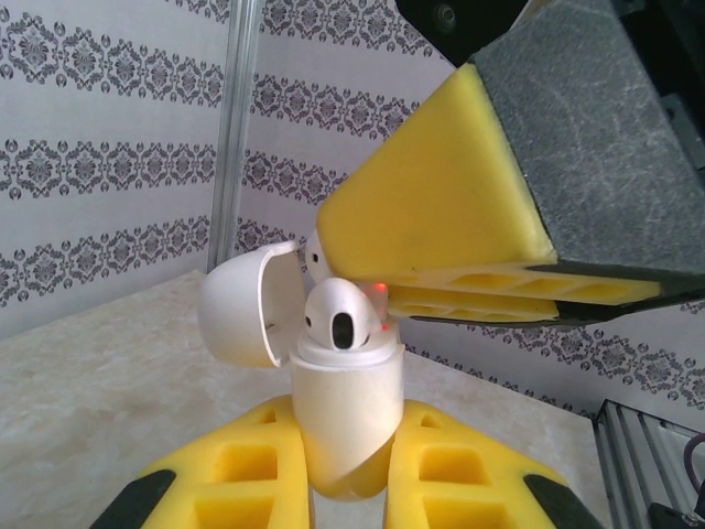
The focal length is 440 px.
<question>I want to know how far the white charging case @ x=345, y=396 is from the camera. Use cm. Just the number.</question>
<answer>7.1</answer>
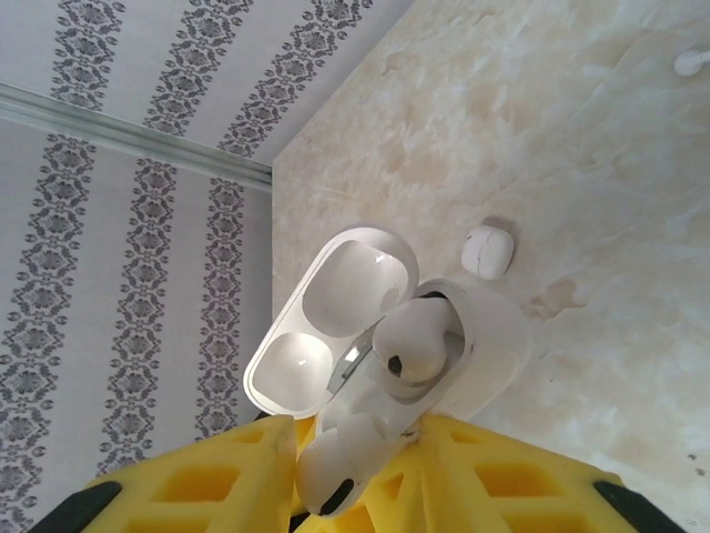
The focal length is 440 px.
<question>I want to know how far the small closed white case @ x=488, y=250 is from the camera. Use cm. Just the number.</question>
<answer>37.8</answer>
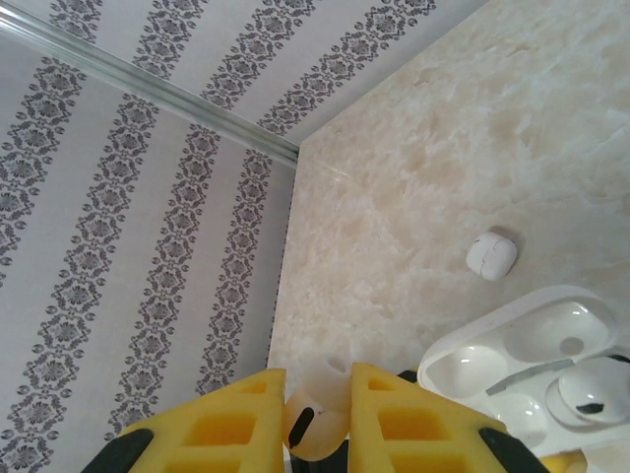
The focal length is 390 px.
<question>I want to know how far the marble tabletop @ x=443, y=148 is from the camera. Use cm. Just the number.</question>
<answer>51.4</answer>
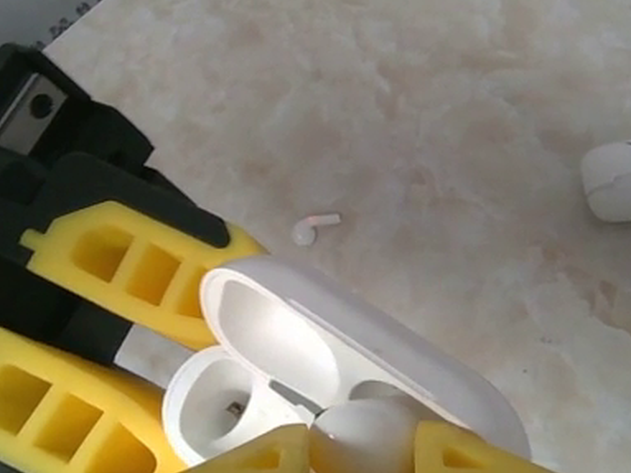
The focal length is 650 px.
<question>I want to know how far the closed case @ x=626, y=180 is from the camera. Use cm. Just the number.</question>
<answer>34.0</answer>
